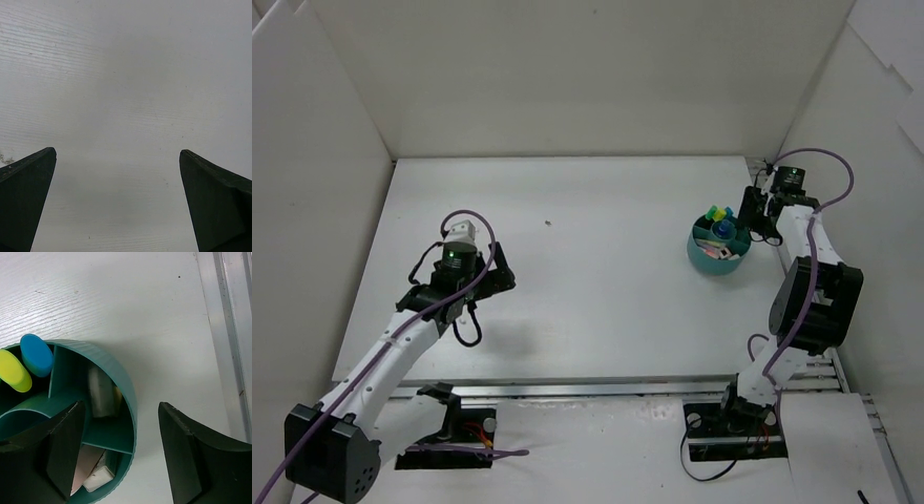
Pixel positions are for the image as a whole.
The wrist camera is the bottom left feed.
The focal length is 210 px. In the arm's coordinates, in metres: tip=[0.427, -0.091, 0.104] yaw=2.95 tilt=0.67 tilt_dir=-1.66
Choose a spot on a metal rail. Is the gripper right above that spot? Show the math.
Metal rail: pixel (248, 341)
Going straight down, the gripper lands at: (128, 378)
Offset right in the picture ≈ 0.142 m
Offset up in the picture ≈ 0.044 m
Picture right, in the arm's axes = (cos(yaw), sin(yaw)) = (cos(2.95), sin(2.95)) = (-0.982, 0.190)
Picture up, in the arm's axes = (-sin(yaw), cos(yaw)) = (-0.190, -0.982)
Move = offset right × picture right + offset up × picture up = 0.142 × (-0.982, 0.190) + 0.044 × (-0.190, -0.982) = (-0.148, -0.016) m
Target = tip + move = (0.427, -0.091) + (-0.148, -0.016) = (0.279, -0.107) m
Length of the move = √((-0.148)² + (-0.016)²) = 0.149 m
Lined up (within 0.02 m)? 0.149 ≥ 0.02, so no
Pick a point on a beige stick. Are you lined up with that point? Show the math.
Beige stick: pixel (102, 394)
Going straight down, the gripper lands at: (128, 378)
Offset right in the picture ≈ -0.022 m
Offset up in the picture ≈ -0.003 m
Picture right, in the arm's axes = (cos(yaw), sin(yaw)) = (cos(2.95), sin(2.95)) = (-0.982, 0.190)
Picture up, in the arm's axes = (-sin(yaw), cos(yaw)) = (-0.190, -0.982)
Move = offset right × picture right + offset up × picture up = -0.022 × (-0.982, 0.190) + (-0.003) × (-0.190, -0.982) = (0.022, -0.001) m
Target = tip + move = (0.427, -0.091) + (0.022, -0.001) = (0.449, -0.092) m
Length of the move = √(0.022² + (-0.001)²) = 0.022 m
Lined up (within 0.02 m)? 0.022 ≥ 0.02, so no
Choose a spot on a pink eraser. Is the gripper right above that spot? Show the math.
Pink eraser: pixel (88, 463)
Going straight down, the gripper lands at: (128, 378)
Offset right in the picture ≈ -0.031 m
Offset up in the picture ≈ -0.060 m
Picture right, in the arm's axes = (cos(yaw), sin(yaw)) = (cos(2.95), sin(2.95)) = (-0.982, 0.190)
Picture up, in the arm's axes = (-sin(yaw), cos(yaw)) = (-0.190, -0.982)
Move = offset right × picture right + offset up × picture up = -0.031 × (-0.982, 0.190) + (-0.060) × (-0.190, -0.982) = (0.042, 0.053) m
Target = tip + move = (0.427, -0.091) + (0.042, 0.053) = (0.469, -0.038) m
Length of the move = √(0.042² + 0.053²) = 0.068 m
Lined up (within 0.02 m)? 0.068 ≥ 0.02, so no
